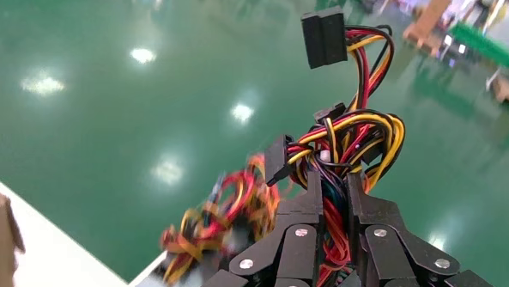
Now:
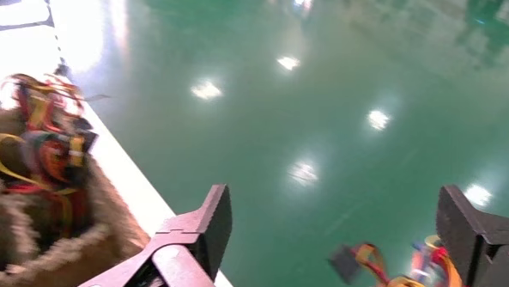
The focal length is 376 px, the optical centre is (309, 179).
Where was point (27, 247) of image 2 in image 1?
out of view
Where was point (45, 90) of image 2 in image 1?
out of view
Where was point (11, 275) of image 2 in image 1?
out of view
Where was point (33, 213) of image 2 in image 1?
out of view
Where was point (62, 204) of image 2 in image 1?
out of view
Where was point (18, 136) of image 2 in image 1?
out of view
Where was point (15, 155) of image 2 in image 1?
out of view
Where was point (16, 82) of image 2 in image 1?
out of view
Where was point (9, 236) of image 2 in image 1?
out of view
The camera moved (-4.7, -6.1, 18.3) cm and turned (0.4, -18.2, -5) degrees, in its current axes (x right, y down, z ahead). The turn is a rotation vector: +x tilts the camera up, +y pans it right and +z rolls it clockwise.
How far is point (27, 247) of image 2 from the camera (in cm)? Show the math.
Same point in image 1: out of view, so can't triangulate
Depth ≈ 36.9 cm
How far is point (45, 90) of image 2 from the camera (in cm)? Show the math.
Same point in image 1: out of view, so can't triangulate
Depth ≈ 45.0 cm
